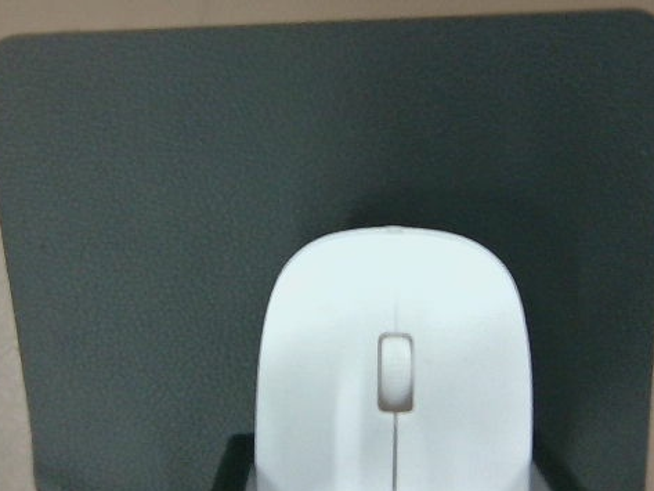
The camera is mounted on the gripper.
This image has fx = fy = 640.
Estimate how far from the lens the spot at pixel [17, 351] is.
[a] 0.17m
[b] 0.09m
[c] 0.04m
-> a
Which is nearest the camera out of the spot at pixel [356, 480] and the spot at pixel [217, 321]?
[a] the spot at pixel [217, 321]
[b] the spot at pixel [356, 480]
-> b
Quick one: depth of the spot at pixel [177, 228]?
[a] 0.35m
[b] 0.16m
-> b
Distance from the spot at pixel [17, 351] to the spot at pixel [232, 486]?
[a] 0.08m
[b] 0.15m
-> a
